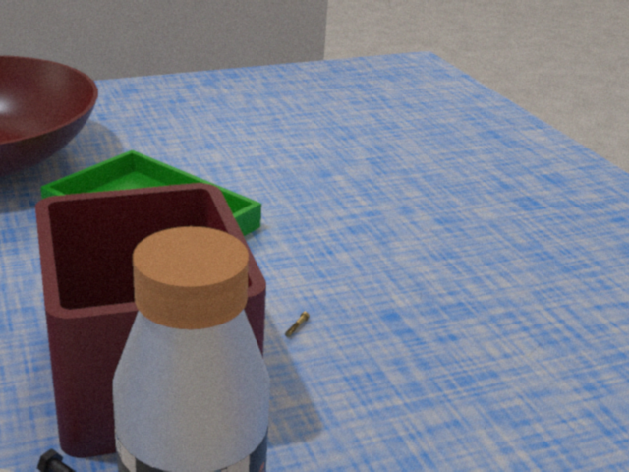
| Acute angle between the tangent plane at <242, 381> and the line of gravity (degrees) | 19 |
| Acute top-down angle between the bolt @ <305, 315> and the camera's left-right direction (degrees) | 63 |
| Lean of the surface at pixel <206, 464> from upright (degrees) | 0 |
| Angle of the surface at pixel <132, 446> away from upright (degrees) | 0 |
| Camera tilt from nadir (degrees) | 60 |
